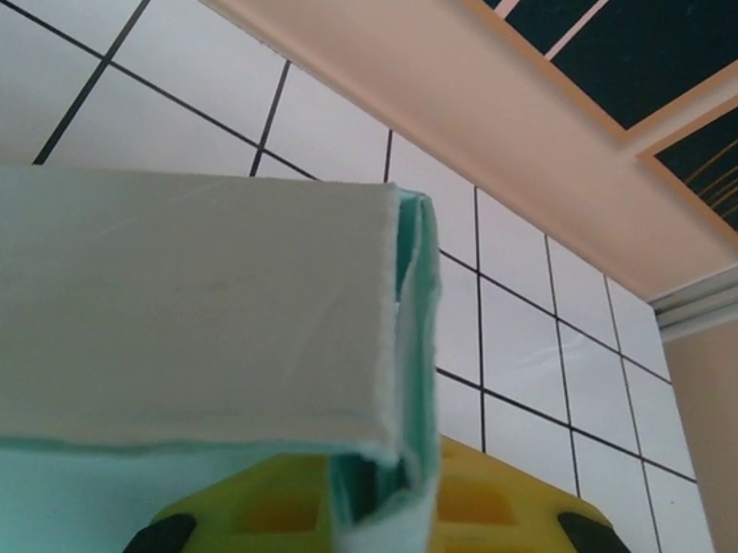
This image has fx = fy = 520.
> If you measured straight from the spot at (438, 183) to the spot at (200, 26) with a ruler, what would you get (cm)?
21.9
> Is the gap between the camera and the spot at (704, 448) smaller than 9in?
no
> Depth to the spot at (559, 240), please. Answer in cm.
56.4
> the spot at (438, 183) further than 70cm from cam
no
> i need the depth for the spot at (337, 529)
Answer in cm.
6.0
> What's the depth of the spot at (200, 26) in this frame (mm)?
347
